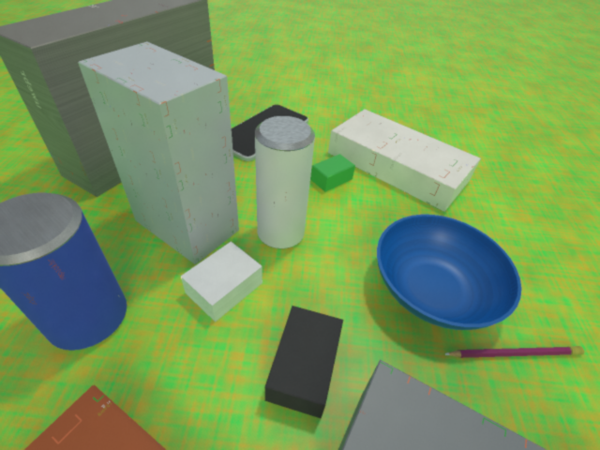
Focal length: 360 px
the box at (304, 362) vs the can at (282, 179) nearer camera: the box
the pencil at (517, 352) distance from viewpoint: 32.1 cm
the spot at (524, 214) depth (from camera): 46.4 cm
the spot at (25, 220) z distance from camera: 23.8 cm
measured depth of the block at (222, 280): 32.9 cm
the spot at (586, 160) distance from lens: 56.3 cm
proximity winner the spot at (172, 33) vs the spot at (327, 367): the spot at (327, 367)
